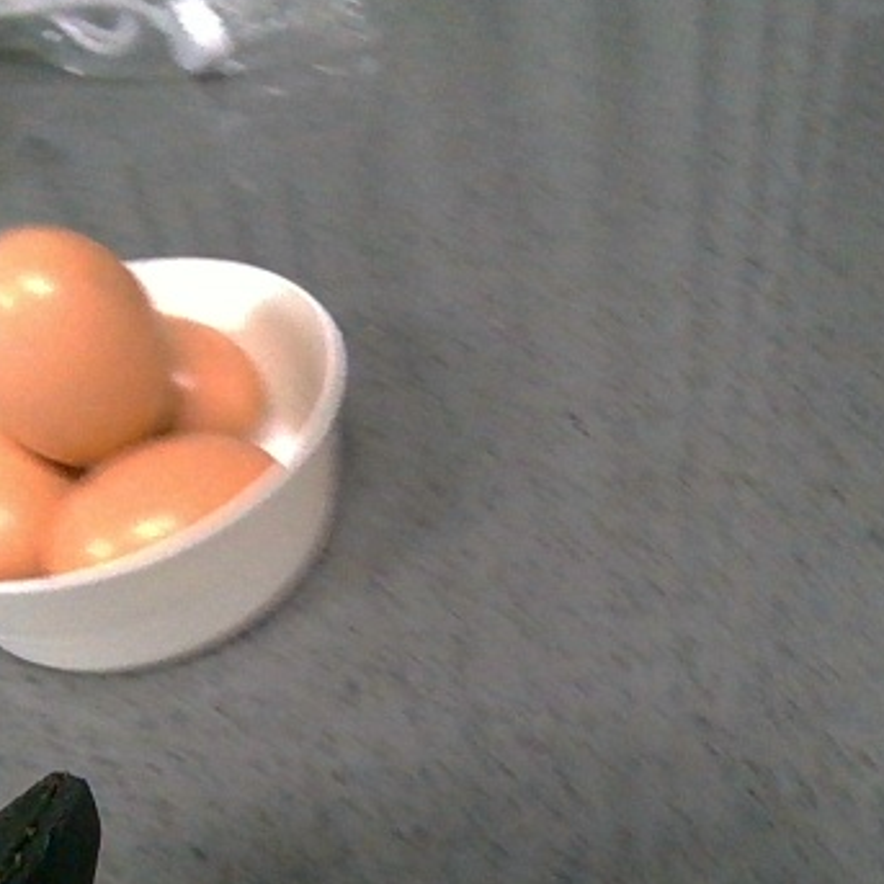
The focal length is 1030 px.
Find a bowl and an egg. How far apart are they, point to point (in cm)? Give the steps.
Bowl: at (173, 599), depth ≈ 21.6 cm
Egg: at (63, 341), depth ≈ 21.1 cm
Offset in the image plane ≈ 5.8 cm
Depth offset = 21.6 - 21.1 = 0.5 cm
Straight-line distance = √(offset in the image plane² + depth offset²) = √(5.8² + 0.5²) = 5.8 cm
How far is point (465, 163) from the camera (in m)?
0.397
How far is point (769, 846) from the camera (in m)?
0.192
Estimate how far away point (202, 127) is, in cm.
45.9
